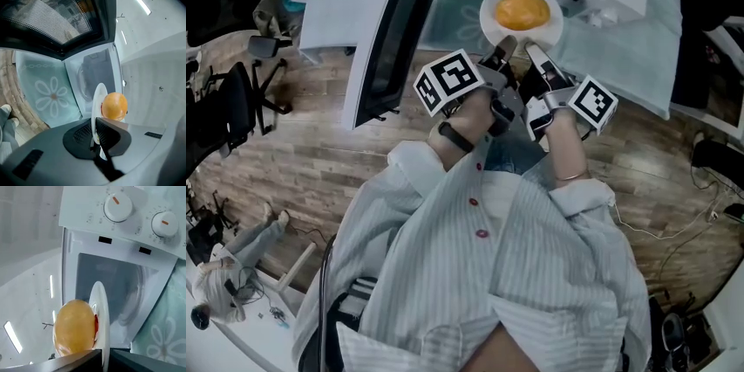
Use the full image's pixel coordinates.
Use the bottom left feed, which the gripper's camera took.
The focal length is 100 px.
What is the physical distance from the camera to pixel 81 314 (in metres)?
0.128

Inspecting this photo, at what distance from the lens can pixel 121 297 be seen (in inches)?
16.87

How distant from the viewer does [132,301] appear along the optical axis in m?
0.310

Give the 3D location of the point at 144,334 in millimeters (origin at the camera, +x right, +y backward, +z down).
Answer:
(158, -266, 168)

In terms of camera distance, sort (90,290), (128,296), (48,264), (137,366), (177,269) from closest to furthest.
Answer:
(137,366)
(177,269)
(128,296)
(90,290)
(48,264)

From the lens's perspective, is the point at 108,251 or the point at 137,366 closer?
the point at 137,366

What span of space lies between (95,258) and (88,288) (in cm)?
14.7

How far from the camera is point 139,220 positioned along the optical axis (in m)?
0.140

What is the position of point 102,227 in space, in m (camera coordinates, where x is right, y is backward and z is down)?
(0.012, -0.149, -0.076)

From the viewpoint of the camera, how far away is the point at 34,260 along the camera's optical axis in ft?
6.579

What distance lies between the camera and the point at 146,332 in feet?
0.860

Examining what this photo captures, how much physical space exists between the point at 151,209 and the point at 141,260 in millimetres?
94

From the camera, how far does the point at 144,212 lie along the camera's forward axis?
134mm

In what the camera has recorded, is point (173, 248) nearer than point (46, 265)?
Yes

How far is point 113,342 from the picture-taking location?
313 mm

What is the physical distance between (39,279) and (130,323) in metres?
4.720

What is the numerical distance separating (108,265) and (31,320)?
14.924 ft
